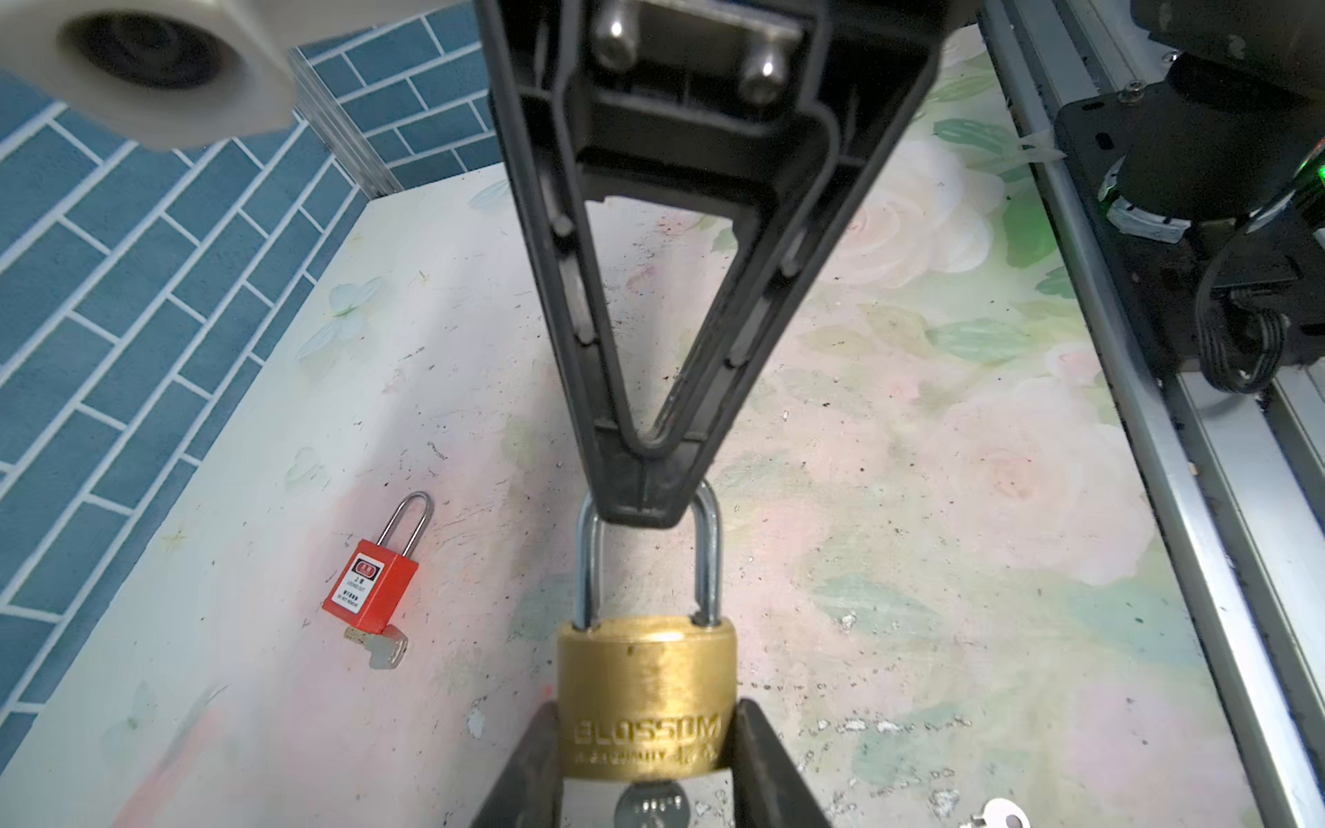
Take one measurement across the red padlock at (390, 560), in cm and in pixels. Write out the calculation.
Actual size: about 4.1 cm
Endpoints: (360, 542), (413, 574)
Size in the image = sqrt((413 - 360)^2 + (574 - 542)^2) = 62 px
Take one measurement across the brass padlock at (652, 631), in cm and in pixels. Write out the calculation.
Actual size: about 3.4 cm
Endpoints: (560, 631), (734, 631)
Size in the image = 734 - 560 = 174 px
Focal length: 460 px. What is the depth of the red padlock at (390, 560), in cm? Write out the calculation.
Distance from the camera = focal length * actual size / size in the image = 460 * 4.1 / 62 = 30.4 cm
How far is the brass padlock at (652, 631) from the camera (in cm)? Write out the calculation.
Distance from the camera = focal length * actual size / size in the image = 460 * 3.4 / 174 = 9.0 cm
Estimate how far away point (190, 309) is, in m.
0.480
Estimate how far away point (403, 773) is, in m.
0.247
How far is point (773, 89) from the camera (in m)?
0.065
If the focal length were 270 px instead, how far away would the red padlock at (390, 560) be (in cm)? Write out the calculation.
Distance from the camera = focal length * actual size / size in the image = 270 * 4.1 / 62 = 17.9 cm
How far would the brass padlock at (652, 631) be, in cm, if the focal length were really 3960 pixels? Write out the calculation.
Distance from the camera = focal length * actual size / size in the image = 3960 * 3.4 / 174 = 77.4 cm
